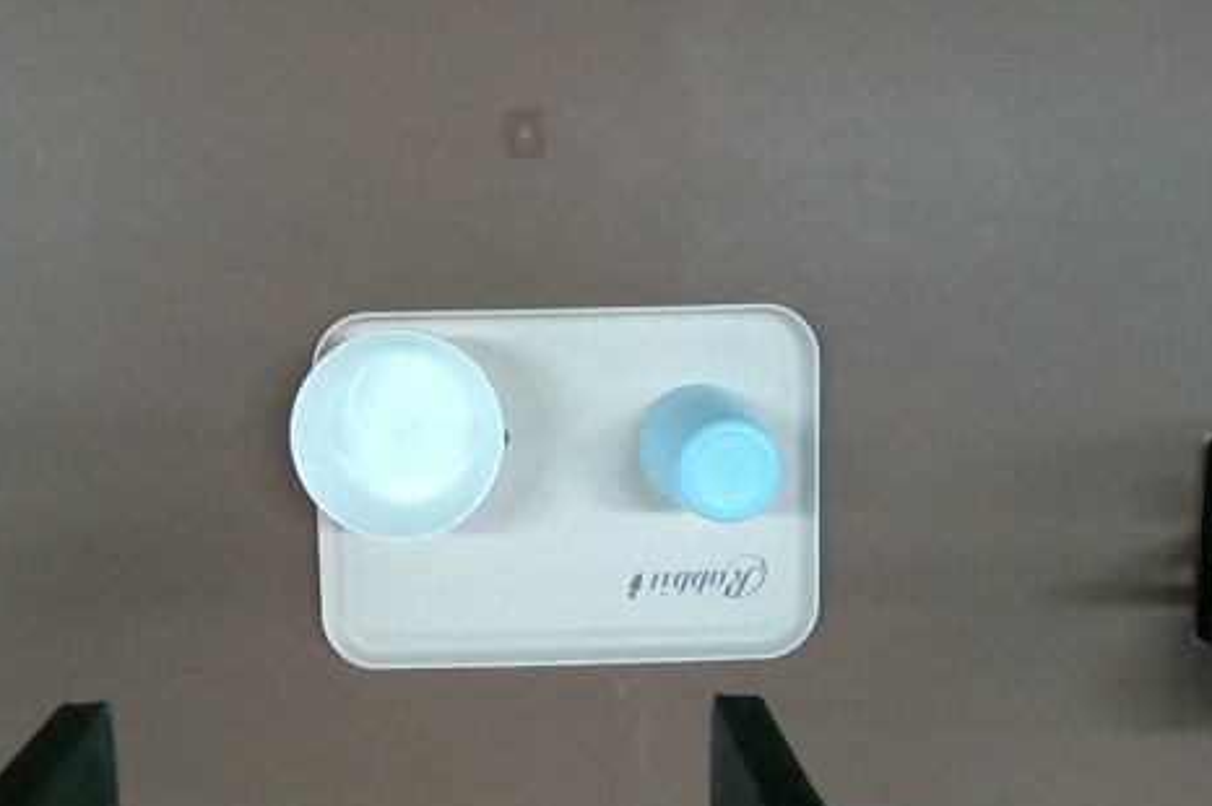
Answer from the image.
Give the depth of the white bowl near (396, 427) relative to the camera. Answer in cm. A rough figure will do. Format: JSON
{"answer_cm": 60}

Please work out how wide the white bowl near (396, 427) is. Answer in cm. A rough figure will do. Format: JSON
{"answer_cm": 12}

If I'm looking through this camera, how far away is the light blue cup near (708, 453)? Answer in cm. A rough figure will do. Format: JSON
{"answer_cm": 53}

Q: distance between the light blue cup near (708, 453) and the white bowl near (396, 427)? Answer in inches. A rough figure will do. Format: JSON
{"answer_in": 7}

